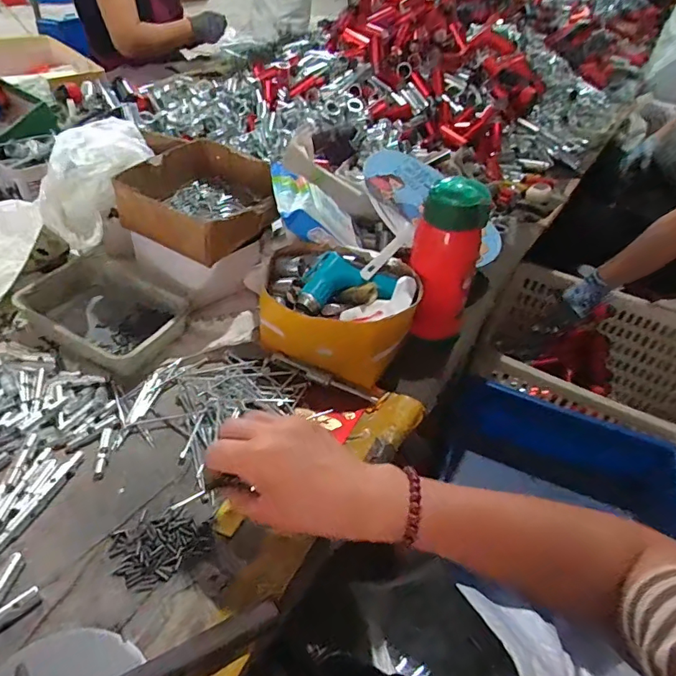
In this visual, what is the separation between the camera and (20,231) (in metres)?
0.607

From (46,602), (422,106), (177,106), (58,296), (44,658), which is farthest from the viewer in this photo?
(422,106)

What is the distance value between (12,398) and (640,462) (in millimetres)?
1182

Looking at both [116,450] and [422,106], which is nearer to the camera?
[116,450]

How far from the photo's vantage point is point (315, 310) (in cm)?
54.3

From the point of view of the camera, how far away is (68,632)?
0.355 m

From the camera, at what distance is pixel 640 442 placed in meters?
1.037

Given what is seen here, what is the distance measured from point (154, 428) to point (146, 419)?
0.016 metres

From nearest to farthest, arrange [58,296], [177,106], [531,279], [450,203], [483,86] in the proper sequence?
[450,203] < [58,296] < [177,106] < [483,86] < [531,279]

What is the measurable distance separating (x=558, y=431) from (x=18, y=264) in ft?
3.454

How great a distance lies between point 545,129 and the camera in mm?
1426

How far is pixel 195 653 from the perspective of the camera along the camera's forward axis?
346 millimetres

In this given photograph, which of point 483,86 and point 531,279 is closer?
point 483,86

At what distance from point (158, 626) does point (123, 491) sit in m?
0.128

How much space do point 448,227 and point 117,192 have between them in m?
0.392

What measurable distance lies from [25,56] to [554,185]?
132.9cm

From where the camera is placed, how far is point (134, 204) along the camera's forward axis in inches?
22.50

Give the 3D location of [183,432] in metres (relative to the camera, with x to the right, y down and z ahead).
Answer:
(-0.161, 0.099, 0.503)

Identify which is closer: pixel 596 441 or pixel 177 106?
pixel 177 106

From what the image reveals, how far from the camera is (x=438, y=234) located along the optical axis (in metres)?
0.569

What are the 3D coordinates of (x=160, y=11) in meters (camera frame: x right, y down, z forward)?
(-0.611, -1.123, 1.663)

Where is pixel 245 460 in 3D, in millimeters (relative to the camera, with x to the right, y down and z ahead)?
(-67, 90, 352)

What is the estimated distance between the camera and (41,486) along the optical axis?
0.441 metres
